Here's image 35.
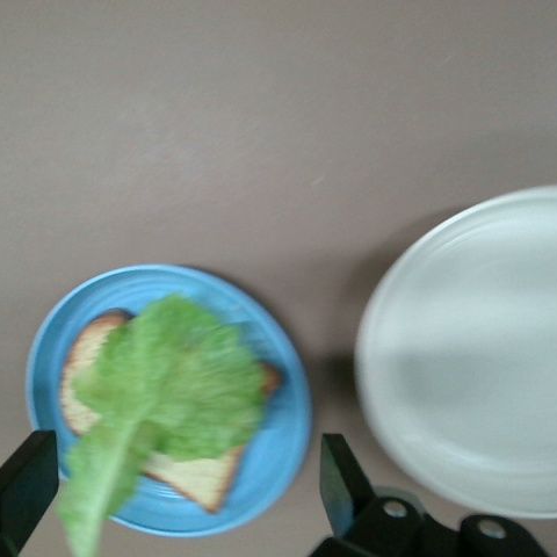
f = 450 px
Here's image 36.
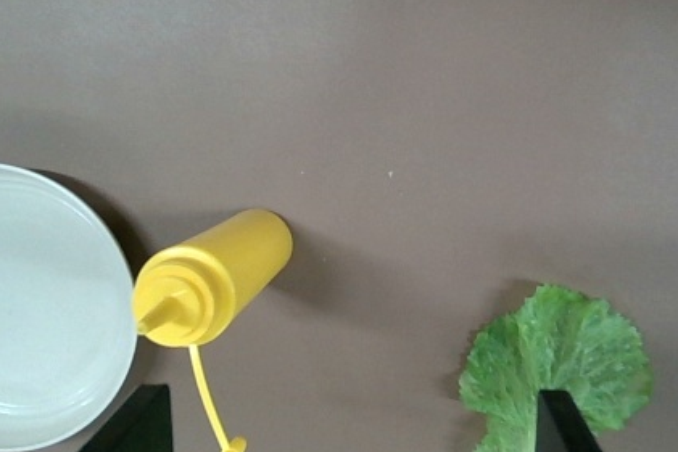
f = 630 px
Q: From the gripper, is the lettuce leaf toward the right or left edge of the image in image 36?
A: right
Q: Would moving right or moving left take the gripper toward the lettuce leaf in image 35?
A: left
